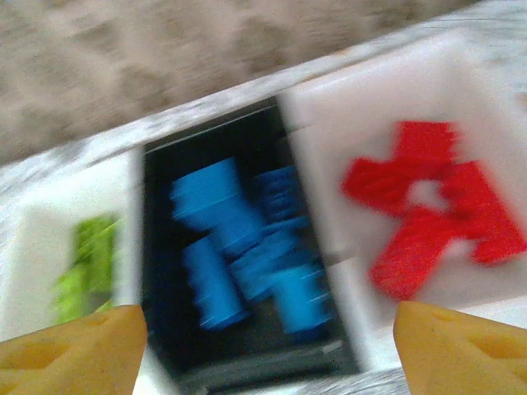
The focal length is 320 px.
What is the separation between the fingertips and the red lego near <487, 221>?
6.6 inches
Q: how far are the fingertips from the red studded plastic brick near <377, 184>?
6.4 inches
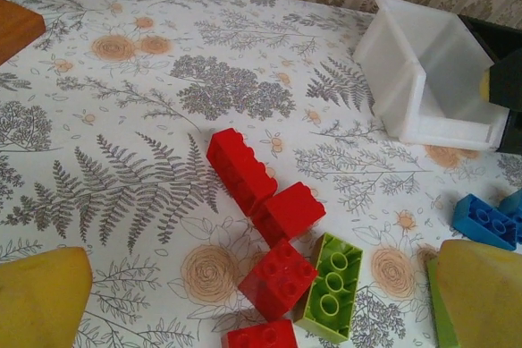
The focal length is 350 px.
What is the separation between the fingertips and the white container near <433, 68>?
17.6 inches
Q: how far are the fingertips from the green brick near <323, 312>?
6.1 inches
